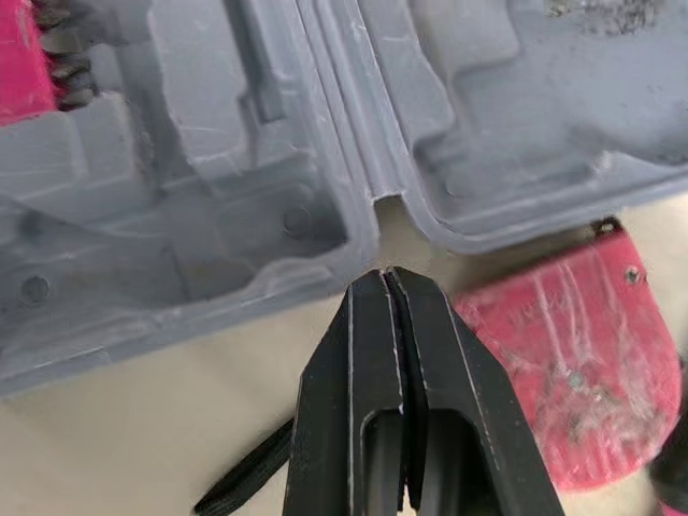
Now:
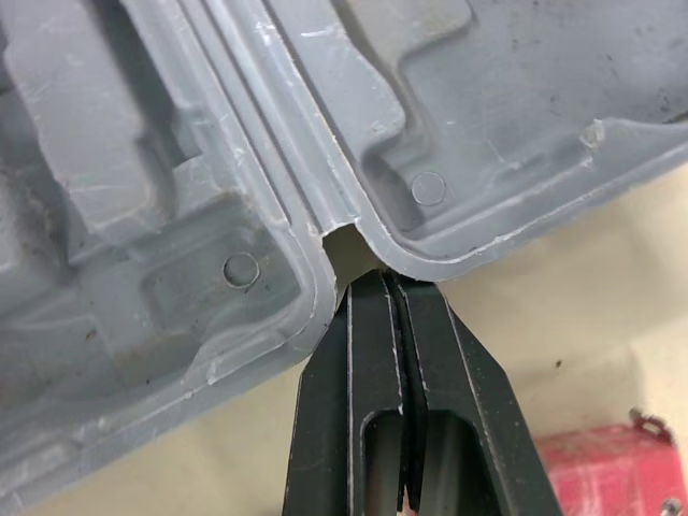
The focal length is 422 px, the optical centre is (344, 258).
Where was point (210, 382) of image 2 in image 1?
moved
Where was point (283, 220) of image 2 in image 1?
moved
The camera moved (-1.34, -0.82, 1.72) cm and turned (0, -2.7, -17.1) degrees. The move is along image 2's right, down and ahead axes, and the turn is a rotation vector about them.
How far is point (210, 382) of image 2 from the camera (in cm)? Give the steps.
In image 1: it moved, so can't triangulate
Depth by eye ~ 8.3 cm
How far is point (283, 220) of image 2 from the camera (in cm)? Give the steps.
In image 1: it moved, so can't triangulate
Depth by eye ~ 8.4 cm
